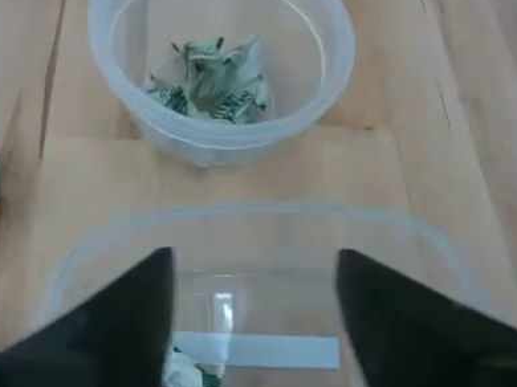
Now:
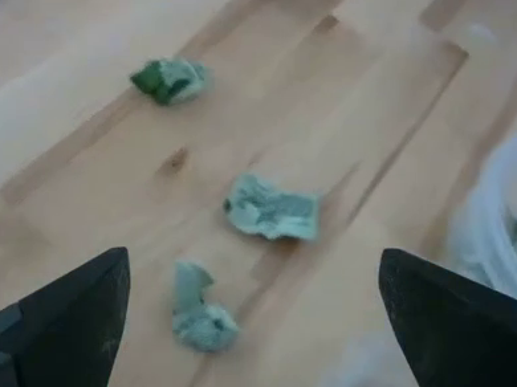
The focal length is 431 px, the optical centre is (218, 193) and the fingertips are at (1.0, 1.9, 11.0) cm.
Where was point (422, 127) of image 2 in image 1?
[64, 17]
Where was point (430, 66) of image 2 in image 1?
out of view
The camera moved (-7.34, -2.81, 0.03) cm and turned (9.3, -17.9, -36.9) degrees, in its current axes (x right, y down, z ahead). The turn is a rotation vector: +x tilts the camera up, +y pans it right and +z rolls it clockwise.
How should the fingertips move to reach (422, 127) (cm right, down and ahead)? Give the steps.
Match in image 1: (64, 17)
Lens distortion: small
Without the rotation = (64, 17) rotated by (-9.3, 17.9, 36.9) degrees = (304, 82)
Parallax in x = 304 - 422 = -118 px
Pixels from centre = 304 - 218 = 86 px
Depth = (focal length · move right - pixels from centre · move ahead) / parallax = (431 · (-7.34) - 86 · 0.03) / (-118) = (-3163.54 - 2.58) / (-118) = -3166.12 / (-118) = 26.8 cm
Right of the camera = (x - centre x) · depth / focal length = (422 - 218) · 26.8 / 431 = 12.7 cm
Down from the camera = (y - centre y) · depth / focal length = (127 - 193) · 26.8 / 431 = -4.1 cm
Offset = (right, down, depth) - fingertips = (12.7, -4.1, 26.8) - (1.0, 1.9, 11.0) = (11.7, -6.0, 15.8) cm
Would closing now pinch that exact spot? no
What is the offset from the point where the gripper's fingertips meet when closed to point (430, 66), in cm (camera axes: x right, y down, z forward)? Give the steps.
Match in image 1: out of view, so can't triangulate
Depth by eye ≈ 29.1 cm
Right of the camera = (x - centre x) · depth / focal length = (430 - 218) · 29.1 / 431 = 14.3 cm
Down from the camera = (y - centre y) · depth / focal length = (66 - 193) · 29.1 / 431 = -8.6 cm
Offset = (right, down, depth) - fingertips = (14.3, -8.6, 29.1) - (1.0, 1.9, 11.0) = (13.3, -10.5, 18.1) cm
Would closing now pinch that exact spot? no
